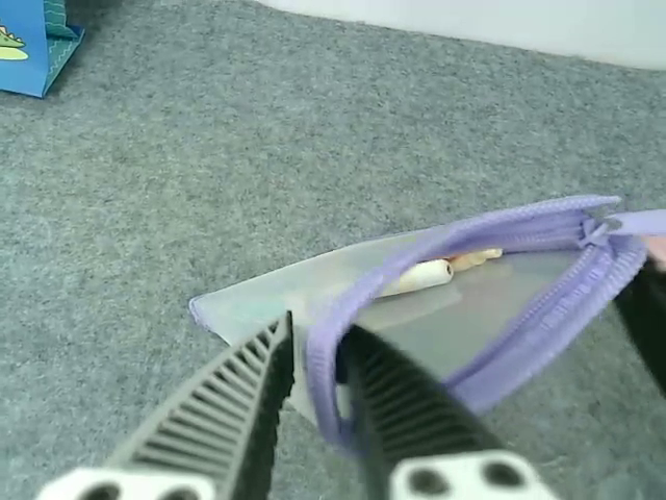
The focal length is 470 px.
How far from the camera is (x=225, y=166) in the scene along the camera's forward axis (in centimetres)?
35.4

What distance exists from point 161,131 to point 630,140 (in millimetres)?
396

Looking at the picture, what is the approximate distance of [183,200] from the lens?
337 mm

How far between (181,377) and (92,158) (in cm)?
17.7

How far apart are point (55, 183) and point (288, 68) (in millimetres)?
207

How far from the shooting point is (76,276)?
305 millimetres

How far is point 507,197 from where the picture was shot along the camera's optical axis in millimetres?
372

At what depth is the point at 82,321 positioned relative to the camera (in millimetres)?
292

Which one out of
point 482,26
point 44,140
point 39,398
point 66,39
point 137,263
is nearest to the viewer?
point 39,398

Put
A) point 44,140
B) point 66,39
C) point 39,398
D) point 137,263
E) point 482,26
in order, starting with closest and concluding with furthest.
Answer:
1. point 39,398
2. point 137,263
3. point 44,140
4. point 66,39
5. point 482,26

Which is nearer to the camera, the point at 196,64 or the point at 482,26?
the point at 196,64

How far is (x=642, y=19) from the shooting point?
42.0 cm

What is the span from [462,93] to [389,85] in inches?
2.58

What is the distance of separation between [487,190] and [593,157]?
107 mm

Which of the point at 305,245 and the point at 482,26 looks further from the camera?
the point at 482,26

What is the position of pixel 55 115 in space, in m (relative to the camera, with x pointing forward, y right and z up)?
(0.358, -0.209, 0.103)

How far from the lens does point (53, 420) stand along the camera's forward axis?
26.6cm

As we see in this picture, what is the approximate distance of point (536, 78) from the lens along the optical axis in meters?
0.436

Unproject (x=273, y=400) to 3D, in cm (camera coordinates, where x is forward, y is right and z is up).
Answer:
(10.0, -1.2, -3.2)

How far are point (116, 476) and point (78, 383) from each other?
240 mm

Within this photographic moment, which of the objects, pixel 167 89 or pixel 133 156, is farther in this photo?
pixel 167 89

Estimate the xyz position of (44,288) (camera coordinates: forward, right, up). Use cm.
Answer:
(29.9, -18.2, -2.4)

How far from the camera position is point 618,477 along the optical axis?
286mm
